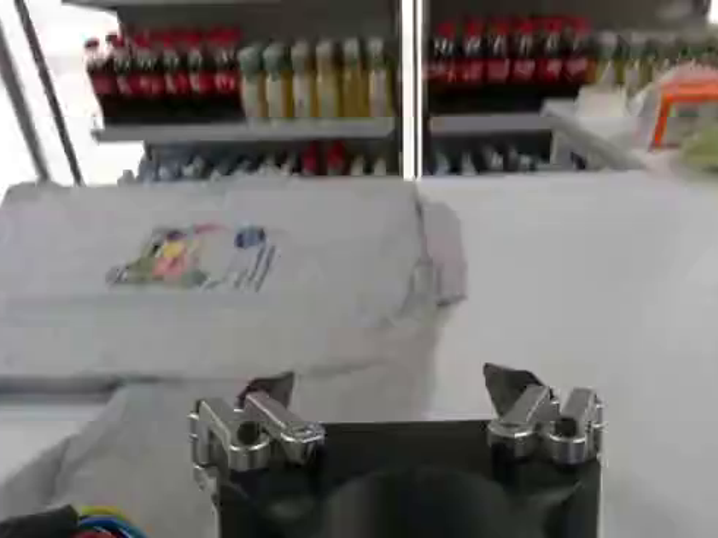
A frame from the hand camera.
<question>What distance separates the point at (x=315, y=116) from the point at (x=414, y=202)? (Unit: m) Round it. Just the number.</question>
<answer>0.90</answer>
<question>Depth estimate for the point at (x=398, y=227), please. (Unit: m) Round it. Just the number.</question>
<answer>0.52</answer>
<question>Find the depth of the point at (x=315, y=116). (Unit: m) Round it. Just the number.</question>
<answer>1.39</answer>
<question>how far away is the point at (x=293, y=117) from the camera in this shot
(Unit: m) Round it. Just the number.</question>
<answer>1.41</answer>
<question>Is the point at (x=13, y=478) farther from the camera than the point at (x=414, y=202)?</question>
<answer>No</answer>
<question>Depth to the point at (x=149, y=506), please. (Unit: m) Round it. Just the number.</question>
<answer>0.24</answer>
